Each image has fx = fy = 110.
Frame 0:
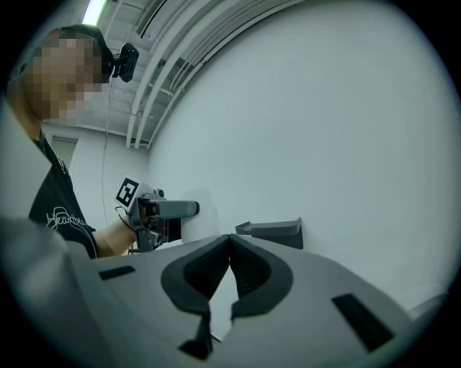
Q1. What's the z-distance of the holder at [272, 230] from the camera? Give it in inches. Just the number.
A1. 9.0

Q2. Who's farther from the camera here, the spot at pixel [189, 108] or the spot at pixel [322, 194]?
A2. spot at pixel [189, 108]

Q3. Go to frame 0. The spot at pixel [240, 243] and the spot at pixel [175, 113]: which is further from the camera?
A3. spot at pixel [175, 113]

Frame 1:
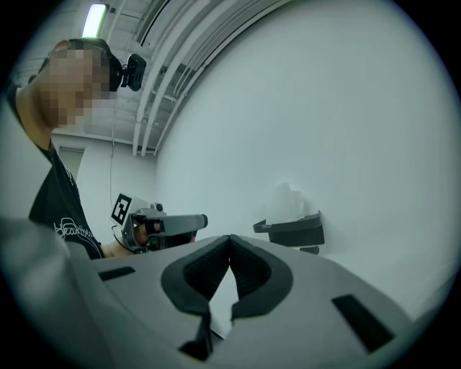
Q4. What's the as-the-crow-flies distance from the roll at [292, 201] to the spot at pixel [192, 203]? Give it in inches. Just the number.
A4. 25.4

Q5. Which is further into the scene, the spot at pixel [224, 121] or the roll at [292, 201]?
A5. spot at pixel [224, 121]

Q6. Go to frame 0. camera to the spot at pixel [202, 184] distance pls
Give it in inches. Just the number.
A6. 22.8

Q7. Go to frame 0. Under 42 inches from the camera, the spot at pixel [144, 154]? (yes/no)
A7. No

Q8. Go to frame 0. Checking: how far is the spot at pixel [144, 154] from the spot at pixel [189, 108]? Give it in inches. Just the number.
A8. 71.6

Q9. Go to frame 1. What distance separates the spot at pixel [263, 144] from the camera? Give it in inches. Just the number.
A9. 15.0

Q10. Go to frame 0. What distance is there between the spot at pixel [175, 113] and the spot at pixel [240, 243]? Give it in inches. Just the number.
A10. 59.1

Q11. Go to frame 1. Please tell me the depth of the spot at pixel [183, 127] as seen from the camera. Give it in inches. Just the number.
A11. 40.0

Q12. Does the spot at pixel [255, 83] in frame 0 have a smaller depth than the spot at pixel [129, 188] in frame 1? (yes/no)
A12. Yes

